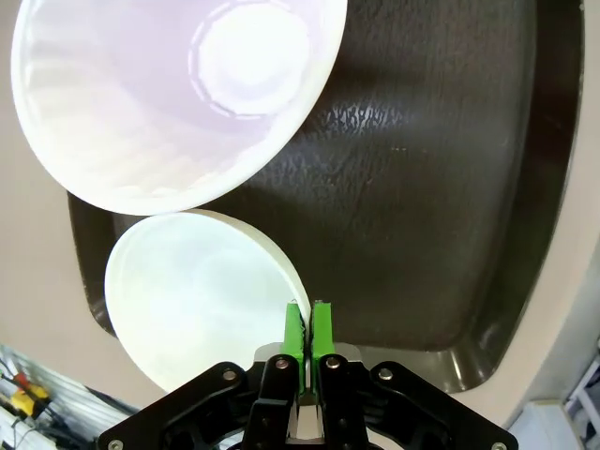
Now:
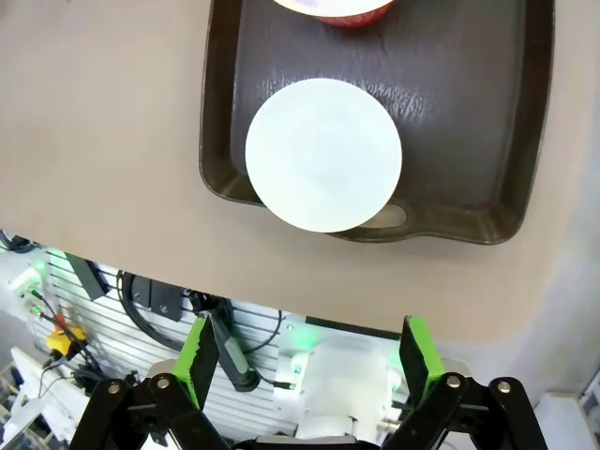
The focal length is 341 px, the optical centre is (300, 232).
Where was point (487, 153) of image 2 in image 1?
[460, 282]
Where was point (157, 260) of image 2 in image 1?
[83, 371]
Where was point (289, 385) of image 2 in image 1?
out of view
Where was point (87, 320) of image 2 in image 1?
[47, 380]
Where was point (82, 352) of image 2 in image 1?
[46, 411]
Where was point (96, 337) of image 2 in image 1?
[58, 396]
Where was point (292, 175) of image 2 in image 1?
[183, 352]
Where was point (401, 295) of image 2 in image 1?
hidden
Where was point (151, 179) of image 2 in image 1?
[56, 295]
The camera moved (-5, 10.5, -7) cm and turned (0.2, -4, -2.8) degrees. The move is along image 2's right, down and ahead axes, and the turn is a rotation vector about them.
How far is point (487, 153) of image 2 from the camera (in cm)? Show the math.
Match in image 1: (460, 282)
Lens distortion: too large to triangulate
Depth: about 25.7 cm
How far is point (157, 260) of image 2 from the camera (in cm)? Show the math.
Match in image 1: (83, 371)
Lens distortion: too large to triangulate
Depth: about 37.3 cm
